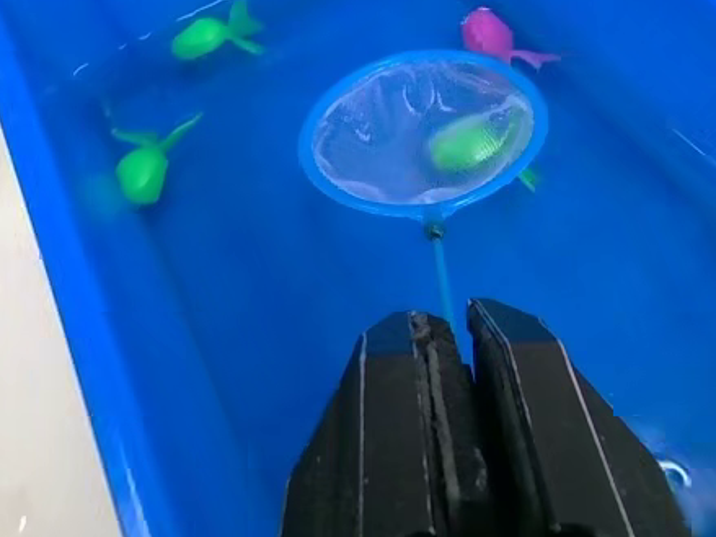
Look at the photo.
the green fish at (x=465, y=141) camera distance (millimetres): 191
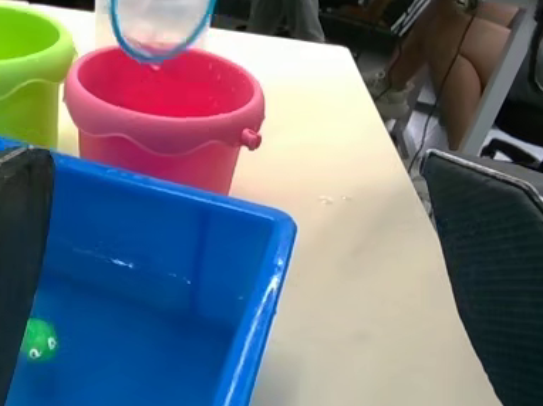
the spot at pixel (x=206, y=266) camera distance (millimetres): 251
